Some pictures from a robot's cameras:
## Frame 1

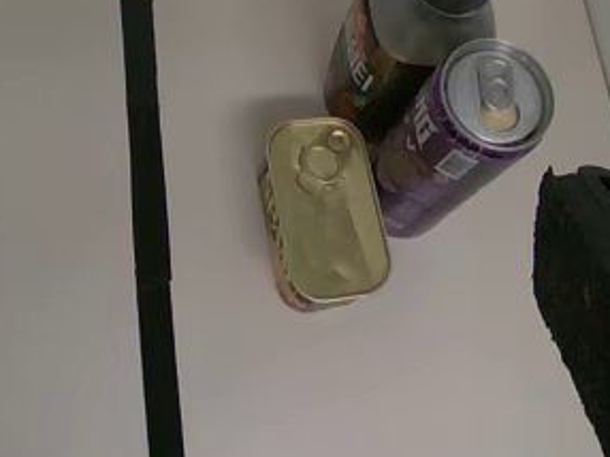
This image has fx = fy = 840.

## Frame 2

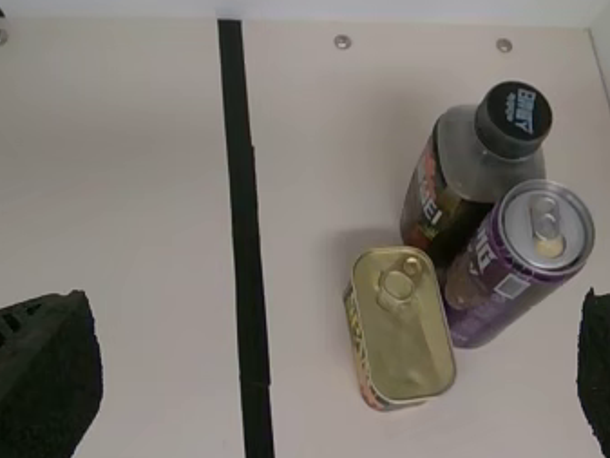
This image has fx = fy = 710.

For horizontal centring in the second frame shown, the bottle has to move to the left.
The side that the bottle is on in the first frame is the right.
